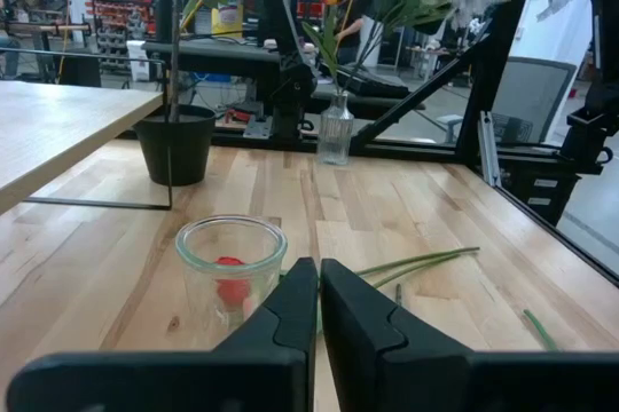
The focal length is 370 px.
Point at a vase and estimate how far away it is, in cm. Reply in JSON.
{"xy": [336, 118], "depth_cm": 63.0}
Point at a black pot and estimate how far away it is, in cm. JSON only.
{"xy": [186, 135], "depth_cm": 50.5}
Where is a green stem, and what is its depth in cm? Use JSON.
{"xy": [438, 261], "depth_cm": 41.0}
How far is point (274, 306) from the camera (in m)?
0.07
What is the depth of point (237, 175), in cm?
58.2
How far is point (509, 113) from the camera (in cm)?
209.4
